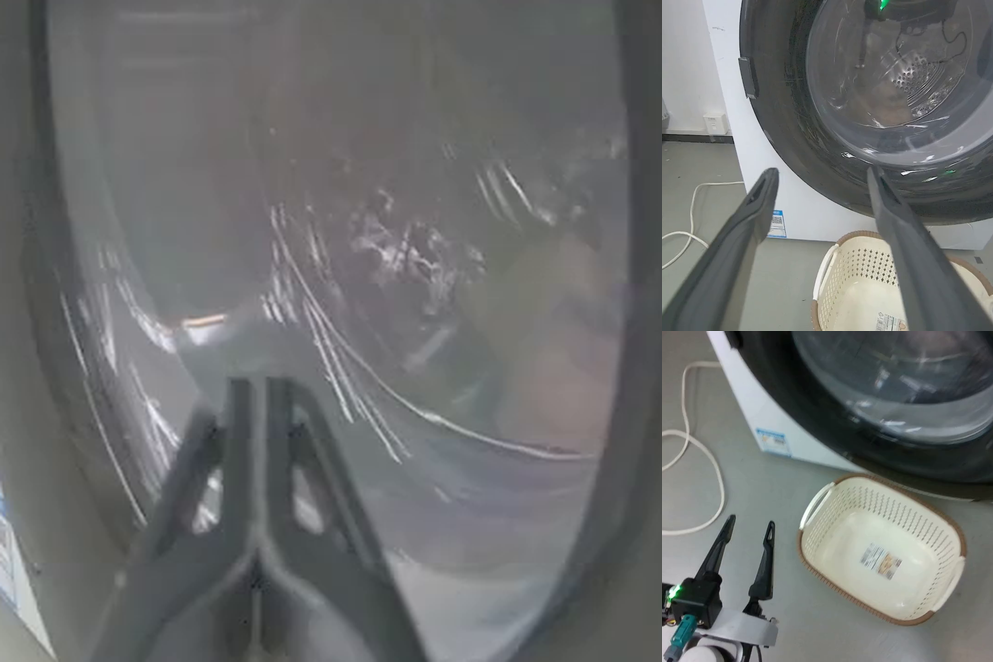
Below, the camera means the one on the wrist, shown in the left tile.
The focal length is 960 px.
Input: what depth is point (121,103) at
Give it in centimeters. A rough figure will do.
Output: 40 cm.
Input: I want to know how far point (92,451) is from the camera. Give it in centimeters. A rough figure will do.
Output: 42 cm.
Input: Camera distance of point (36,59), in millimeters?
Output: 388 mm.
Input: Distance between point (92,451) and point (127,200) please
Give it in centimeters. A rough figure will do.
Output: 11 cm.
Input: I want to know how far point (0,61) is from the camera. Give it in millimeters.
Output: 394 mm.
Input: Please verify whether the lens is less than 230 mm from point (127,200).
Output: No.
